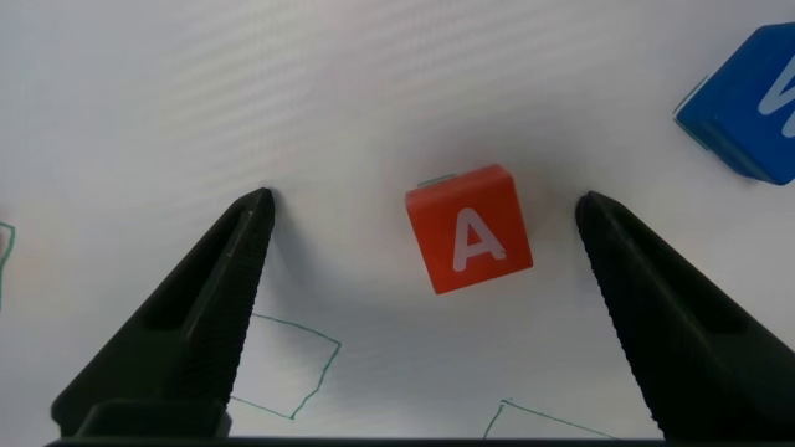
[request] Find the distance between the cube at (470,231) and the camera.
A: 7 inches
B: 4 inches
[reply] B
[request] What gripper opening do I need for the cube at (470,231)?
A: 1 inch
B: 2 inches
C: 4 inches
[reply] A
